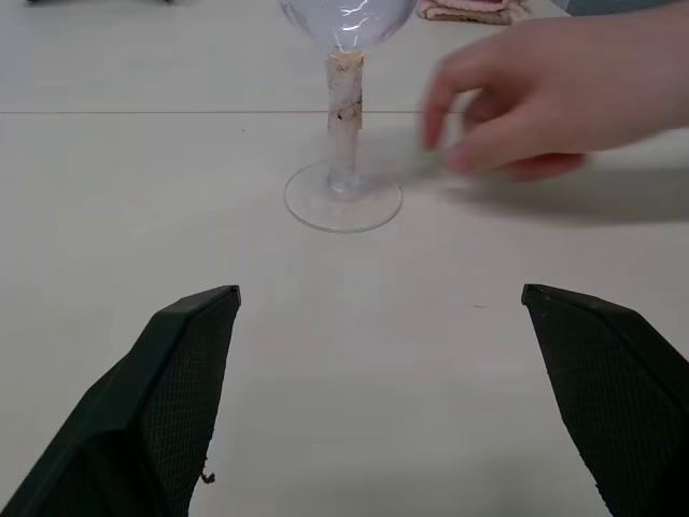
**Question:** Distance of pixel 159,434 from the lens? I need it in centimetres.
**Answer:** I'd say 6.2 cm.

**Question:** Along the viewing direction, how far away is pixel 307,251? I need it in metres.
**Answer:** Roughly 0.223 m.

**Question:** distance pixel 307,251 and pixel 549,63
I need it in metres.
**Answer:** Best guess: 0.145 m.

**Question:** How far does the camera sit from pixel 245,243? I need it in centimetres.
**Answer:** That's 22.6 cm.

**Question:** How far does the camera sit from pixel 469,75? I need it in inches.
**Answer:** Its depth is about 8.8 in.

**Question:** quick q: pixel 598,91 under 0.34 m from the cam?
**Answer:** Yes.

